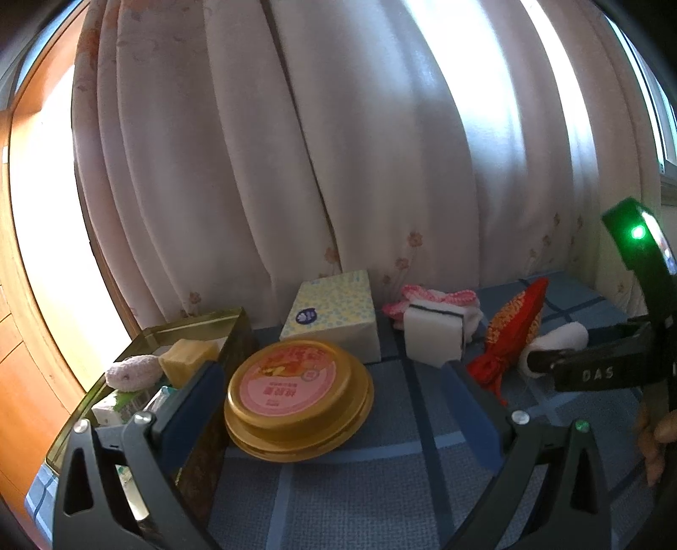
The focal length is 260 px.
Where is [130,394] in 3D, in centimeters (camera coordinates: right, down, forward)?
(-22.3, 11.7, 20.5)

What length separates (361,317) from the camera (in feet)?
0.773

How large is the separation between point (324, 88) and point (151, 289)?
14.22 inches

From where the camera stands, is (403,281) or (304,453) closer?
(304,453)

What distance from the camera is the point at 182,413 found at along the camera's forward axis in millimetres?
67

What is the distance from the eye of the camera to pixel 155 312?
1.148ft

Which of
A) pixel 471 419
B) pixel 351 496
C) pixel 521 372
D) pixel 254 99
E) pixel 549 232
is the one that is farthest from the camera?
pixel 549 232

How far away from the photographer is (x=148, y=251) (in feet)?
0.959

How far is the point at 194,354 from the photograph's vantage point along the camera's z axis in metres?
0.213

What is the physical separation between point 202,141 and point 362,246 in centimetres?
24.3

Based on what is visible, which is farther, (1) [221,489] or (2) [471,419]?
(1) [221,489]

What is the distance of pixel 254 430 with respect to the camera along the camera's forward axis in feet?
0.476

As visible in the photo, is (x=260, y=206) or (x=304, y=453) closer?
(x=304, y=453)

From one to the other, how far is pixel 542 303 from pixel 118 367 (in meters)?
0.432

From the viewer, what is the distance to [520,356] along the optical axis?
172mm

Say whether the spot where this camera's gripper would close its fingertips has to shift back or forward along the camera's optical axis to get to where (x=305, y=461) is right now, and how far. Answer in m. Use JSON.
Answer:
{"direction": "forward", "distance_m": 0.030}

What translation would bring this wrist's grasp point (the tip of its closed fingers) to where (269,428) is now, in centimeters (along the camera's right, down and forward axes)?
(-3.9, 5.2, 1.0)

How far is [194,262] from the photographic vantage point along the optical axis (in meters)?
0.310

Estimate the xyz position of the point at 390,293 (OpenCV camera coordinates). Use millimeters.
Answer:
(79, 6, 346)

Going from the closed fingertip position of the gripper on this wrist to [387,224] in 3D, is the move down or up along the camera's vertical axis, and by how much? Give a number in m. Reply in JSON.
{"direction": "up", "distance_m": 0.113}

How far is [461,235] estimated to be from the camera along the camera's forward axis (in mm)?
290

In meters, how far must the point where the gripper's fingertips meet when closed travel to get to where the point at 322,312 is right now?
0.129

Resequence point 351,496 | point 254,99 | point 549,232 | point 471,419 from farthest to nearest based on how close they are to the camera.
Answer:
point 549,232 > point 254,99 > point 351,496 > point 471,419

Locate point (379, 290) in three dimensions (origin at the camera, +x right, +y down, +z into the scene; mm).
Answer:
(64, 1, 347)

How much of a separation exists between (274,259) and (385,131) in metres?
0.205

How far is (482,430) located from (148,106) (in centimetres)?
41.3

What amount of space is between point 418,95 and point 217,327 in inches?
15.14
